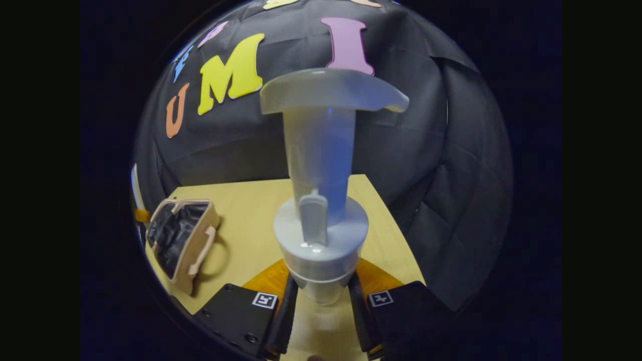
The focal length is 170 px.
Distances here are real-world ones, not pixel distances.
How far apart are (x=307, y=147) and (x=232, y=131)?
683mm

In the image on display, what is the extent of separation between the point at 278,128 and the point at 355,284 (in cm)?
60.7

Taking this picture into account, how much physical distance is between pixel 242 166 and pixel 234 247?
0.447 metres

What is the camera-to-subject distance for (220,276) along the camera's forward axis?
0.278 metres

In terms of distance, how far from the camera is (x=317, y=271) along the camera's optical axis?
7.3 cm

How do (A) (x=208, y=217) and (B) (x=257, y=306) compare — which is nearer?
(B) (x=257, y=306)

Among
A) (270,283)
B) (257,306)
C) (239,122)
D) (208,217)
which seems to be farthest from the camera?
(239,122)

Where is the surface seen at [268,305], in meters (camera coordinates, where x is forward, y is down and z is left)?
(0.064, 0.065, 0.027)

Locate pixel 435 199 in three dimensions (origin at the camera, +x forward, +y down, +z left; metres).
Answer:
(0.684, 0.022, -0.587)

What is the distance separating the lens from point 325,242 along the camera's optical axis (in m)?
0.070

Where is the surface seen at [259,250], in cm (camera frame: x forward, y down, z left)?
(35.0, 14.7, 14.1)

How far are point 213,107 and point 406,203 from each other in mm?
1073

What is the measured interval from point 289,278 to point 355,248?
6.3 centimetres

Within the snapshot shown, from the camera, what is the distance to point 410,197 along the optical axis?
777 millimetres

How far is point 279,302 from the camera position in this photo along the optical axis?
0.240 feet

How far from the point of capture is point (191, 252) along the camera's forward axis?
27.0 centimetres

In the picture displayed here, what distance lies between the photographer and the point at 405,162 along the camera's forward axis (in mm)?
656

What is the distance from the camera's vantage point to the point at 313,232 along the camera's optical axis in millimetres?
67

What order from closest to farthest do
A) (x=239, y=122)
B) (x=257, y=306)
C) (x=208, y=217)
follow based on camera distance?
(x=257, y=306)
(x=208, y=217)
(x=239, y=122)

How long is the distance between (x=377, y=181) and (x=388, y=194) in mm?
111

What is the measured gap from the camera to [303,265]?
7.2 cm

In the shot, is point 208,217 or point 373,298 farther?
point 208,217

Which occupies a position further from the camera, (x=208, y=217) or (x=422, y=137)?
(x=422, y=137)
